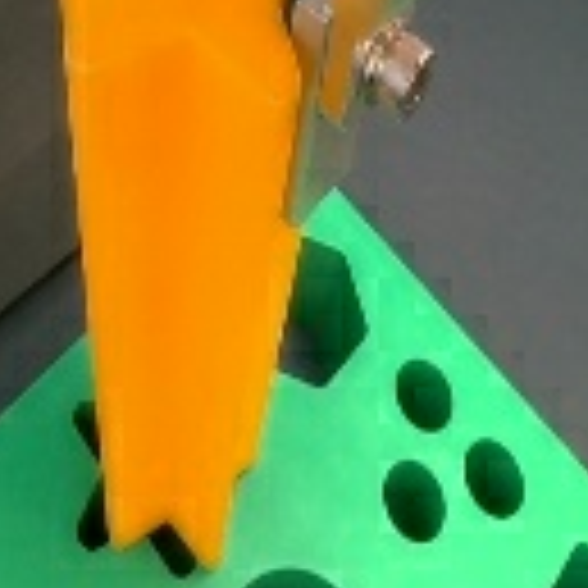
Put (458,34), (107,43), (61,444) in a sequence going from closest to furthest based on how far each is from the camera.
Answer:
(107,43) → (61,444) → (458,34)

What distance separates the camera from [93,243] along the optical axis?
133 millimetres

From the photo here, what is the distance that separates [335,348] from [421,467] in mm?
61

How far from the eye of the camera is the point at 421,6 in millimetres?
448

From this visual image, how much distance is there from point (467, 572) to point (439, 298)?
0.13 meters

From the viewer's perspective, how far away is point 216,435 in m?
0.17

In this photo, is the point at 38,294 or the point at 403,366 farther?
the point at 38,294

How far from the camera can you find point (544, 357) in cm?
36.3

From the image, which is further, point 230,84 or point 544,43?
point 544,43

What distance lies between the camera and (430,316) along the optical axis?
0.29 m

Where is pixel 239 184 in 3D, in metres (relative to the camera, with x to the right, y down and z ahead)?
(-0.010, -0.014, 0.124)

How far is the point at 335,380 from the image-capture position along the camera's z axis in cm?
27.0

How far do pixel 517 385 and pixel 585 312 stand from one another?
0.06 m

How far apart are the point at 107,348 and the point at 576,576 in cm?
20.2

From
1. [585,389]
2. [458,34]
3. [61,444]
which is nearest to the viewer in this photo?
[61,444]

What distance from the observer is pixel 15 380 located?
0.29 meters

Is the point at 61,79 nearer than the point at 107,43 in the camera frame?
No

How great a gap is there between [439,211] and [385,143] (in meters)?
0.04

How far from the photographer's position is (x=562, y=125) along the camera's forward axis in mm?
432

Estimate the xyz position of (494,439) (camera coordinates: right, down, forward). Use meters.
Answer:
(0.072, 0.040, 0.277)

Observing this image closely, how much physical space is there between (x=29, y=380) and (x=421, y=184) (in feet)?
0.70

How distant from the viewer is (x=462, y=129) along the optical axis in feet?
1.35

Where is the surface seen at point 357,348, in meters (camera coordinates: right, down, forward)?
(0.023, 0.015, 0.278)
